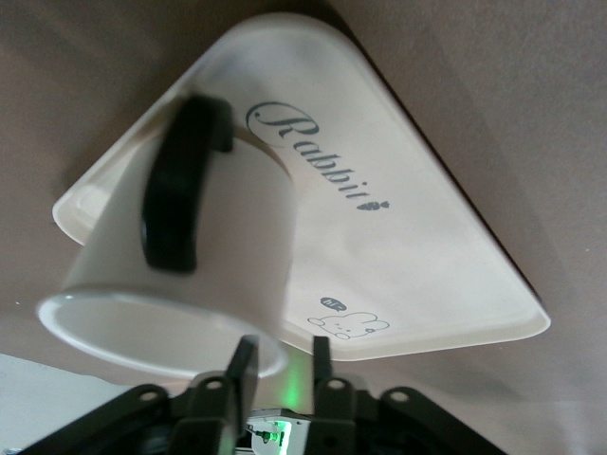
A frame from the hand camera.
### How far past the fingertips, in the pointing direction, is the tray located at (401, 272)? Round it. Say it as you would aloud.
Nine centimetres.

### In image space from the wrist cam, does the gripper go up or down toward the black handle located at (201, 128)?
Up.

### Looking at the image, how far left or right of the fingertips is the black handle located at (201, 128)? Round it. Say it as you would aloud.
Left three centimetres.

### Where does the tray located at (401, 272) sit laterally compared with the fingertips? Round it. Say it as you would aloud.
Right eight centimetres.

